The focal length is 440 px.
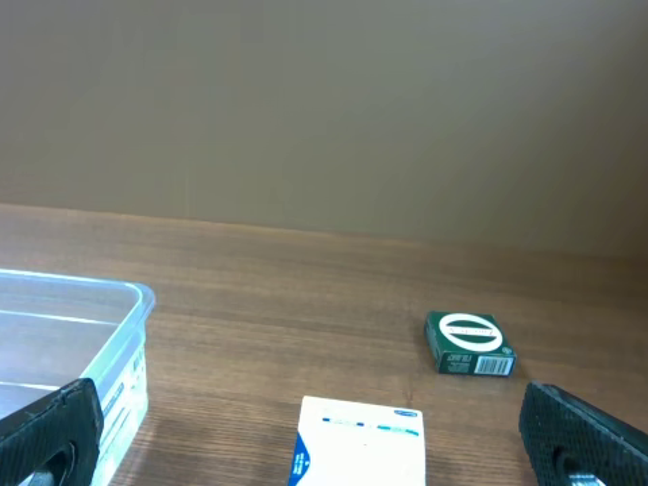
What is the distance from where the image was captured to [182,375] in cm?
35.5

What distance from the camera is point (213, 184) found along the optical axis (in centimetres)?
60.6

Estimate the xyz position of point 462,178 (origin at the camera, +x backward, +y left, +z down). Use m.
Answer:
(-0.581, -0.184, -0.085)

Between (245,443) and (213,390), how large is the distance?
57 mm

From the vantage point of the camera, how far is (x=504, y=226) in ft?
2.00

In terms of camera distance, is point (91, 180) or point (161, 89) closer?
point (161, 89)

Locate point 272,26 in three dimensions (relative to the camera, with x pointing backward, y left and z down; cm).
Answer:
(-51.1, 6.1, -25.4)

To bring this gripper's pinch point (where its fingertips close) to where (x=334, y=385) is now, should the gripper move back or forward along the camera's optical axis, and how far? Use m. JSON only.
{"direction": "forward", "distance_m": 0.264}

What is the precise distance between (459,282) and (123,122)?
47.7 centimetres

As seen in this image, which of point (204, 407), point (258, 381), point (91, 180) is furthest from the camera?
point (91, 180)

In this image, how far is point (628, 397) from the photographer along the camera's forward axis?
37.1 centimetres

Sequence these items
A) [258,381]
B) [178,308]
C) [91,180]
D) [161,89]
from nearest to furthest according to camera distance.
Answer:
[258,381] < [178,308] < [161,89] < [91,180]

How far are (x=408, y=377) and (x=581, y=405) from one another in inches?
12.14

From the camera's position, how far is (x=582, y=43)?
498 mm

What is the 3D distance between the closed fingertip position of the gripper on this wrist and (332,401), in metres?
0.21

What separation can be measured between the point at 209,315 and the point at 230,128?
0.854 feet

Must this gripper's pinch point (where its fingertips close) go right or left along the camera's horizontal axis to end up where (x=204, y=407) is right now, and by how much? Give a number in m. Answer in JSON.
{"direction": "left", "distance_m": 0.089}

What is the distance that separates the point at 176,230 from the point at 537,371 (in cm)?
46.4

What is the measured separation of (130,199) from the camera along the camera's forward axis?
0.62m

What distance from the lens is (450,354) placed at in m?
0.37

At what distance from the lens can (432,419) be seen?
33.5 centimetres

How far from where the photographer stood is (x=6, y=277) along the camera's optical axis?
0.27 meters

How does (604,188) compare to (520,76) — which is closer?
(520,76)

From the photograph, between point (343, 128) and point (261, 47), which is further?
point (343, 128)

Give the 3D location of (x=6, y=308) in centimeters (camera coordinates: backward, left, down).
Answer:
(-27.9, 20.4, 4.2)

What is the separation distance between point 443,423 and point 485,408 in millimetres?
41

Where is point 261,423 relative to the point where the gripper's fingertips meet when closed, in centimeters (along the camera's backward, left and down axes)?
(-22.4, 4.5, 9.7)
